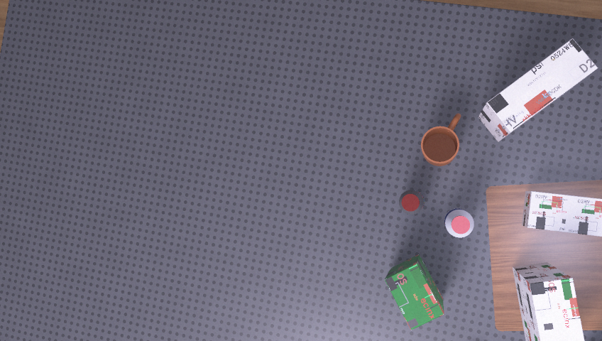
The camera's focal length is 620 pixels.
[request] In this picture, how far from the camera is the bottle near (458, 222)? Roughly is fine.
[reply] 1.03 meters
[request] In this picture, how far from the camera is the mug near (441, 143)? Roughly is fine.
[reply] 1.18 meters
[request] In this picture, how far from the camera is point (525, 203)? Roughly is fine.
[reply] 1.13 meters
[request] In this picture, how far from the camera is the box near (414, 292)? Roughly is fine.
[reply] 1.03 meters
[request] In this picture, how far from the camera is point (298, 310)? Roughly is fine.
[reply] 1.23 meters
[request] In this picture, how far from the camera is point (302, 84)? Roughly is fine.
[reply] 1.25 meters
